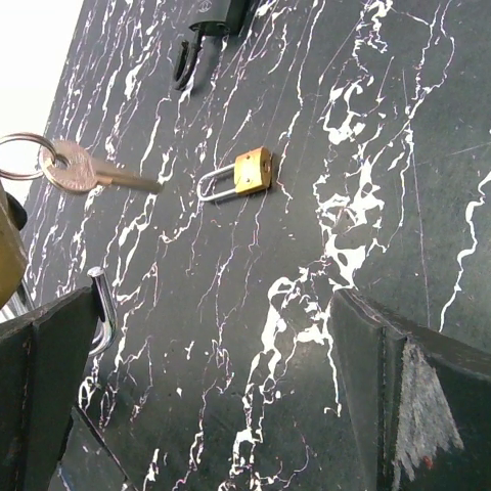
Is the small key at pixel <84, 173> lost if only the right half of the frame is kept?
yes
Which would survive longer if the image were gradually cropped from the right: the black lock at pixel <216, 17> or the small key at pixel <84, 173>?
the small key
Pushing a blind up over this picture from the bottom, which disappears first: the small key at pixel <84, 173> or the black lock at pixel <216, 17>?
the small key
